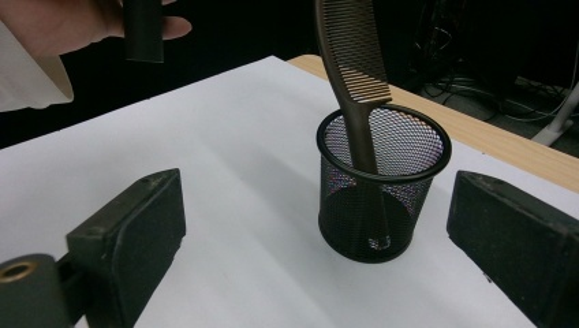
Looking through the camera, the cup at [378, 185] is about 18.0 cm away.
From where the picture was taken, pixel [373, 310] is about 21.2 cm away.
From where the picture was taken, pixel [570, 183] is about 32.3 cm away.
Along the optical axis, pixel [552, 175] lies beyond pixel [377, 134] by 8.1 cm.
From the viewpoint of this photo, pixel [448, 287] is 22.2 cm away.
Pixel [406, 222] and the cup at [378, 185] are 5.7 cm apart.
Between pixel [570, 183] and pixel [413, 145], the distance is 23.4 cm.
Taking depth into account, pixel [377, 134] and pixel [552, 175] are 24.0 cm apart.
